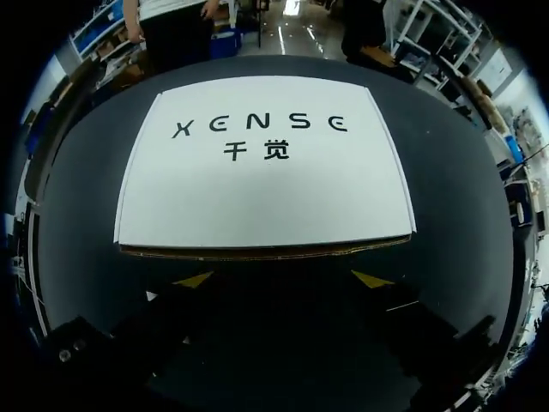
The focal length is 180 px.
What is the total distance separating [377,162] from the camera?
0.384ft

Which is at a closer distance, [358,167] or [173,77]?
[358,167]

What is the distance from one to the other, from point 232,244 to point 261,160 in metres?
0.049

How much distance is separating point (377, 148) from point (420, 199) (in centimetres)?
9.0

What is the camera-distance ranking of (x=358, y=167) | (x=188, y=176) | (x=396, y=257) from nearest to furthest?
(x=188, y=176) → (x=358, y=167) → (x=396, y=257)

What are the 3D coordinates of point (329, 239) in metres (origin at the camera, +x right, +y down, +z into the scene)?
(0.027, 0.015, 0.101)

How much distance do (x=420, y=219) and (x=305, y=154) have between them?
0.143 m

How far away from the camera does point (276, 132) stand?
0.101m

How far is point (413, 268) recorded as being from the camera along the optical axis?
0.134 metres

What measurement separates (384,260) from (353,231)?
2.47 inches

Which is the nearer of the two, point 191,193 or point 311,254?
point 191,193

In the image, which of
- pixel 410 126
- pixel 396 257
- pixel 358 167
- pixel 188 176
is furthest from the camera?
pixel 410 126

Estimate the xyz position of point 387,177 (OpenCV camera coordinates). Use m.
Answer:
(0.077, -0.026, 0.115)

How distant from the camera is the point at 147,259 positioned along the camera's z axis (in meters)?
0.122

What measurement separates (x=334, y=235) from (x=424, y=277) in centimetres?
12.8

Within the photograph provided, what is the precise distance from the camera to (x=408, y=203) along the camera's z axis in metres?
0.111

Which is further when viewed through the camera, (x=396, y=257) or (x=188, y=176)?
(x=396, y=257)

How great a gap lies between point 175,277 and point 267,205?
0.099 m

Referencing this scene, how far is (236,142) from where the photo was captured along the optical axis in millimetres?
96

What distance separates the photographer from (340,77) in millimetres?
197

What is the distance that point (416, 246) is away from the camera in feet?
0.459

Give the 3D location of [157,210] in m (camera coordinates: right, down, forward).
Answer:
(-0.075, -0.001, 0.090)

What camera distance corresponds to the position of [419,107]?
0.659 ft
